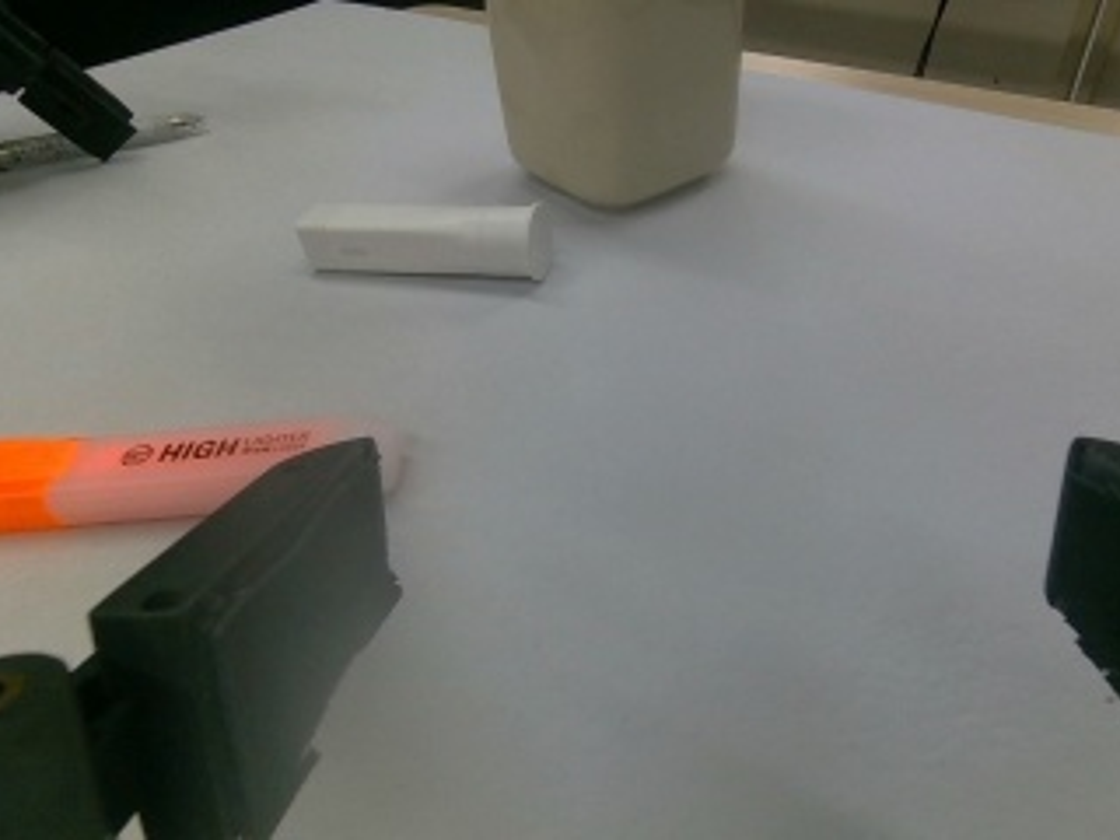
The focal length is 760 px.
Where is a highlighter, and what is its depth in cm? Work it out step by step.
Location: (19, 481)
Opposite edges: (150, 437), (155, 517)
Size in pixels = √((155 - 150)² + (517 - 437)²) = 80 px
Actual size ≈ 2.0 cm
Distance = focal length · actual size / size in pixels = 760 · 2.0 / 80 = 19.0 cm
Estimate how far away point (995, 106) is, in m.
0.443
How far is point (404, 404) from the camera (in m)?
0.226
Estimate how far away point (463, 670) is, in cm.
16.2
